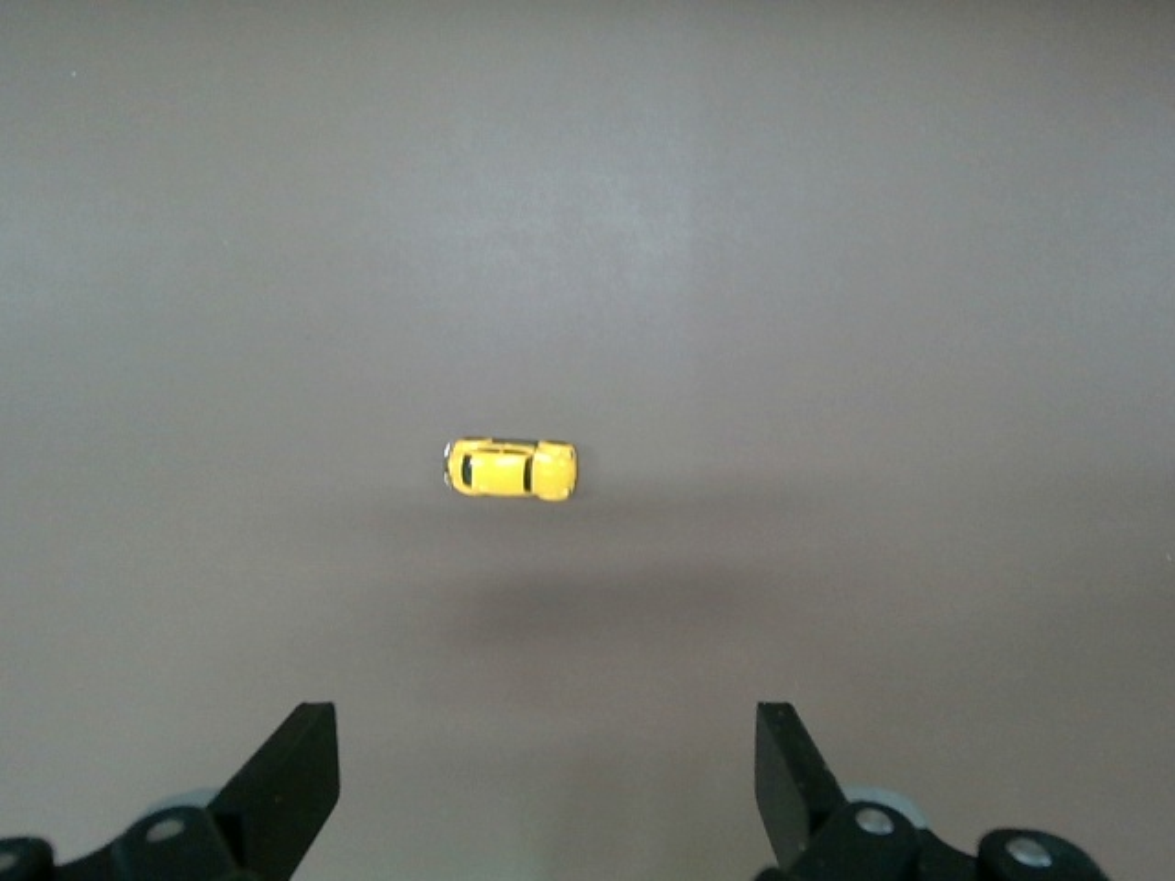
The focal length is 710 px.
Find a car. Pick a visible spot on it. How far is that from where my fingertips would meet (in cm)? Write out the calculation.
Where the fingertips would meet: at (548, 717), depth ≈ 16.4 cm
Car: at (483, 467), depth ≈ 57.0 cm
Forward = object depth - fingertip depth = 57.0 - 16.4 = 40.6 cm
Right of the fingertips ≈ -7.7 cm
Down from the fingertips ≈ -4.7 cm
Distance = √(forward² + right² + down²) = √(40.6² + (-7.7)² + (-4.7)²) = 41.6 cm
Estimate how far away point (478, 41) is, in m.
0.55
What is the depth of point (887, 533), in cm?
60.8
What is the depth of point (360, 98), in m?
0.56
